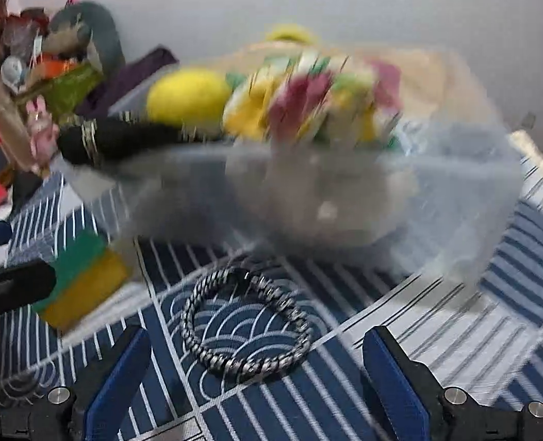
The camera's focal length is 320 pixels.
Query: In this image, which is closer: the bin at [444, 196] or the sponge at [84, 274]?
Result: The bin is closer to the camera.
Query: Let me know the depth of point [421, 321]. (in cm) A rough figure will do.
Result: 13 centimeters from the camera.
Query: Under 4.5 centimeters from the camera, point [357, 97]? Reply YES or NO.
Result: NO
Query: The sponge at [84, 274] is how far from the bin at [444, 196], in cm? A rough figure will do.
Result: The distance is about 18 centimeters.
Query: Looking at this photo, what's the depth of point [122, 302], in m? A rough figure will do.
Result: 0.17 meters, roughly.
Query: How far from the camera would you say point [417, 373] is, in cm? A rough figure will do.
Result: 8 centimeters.
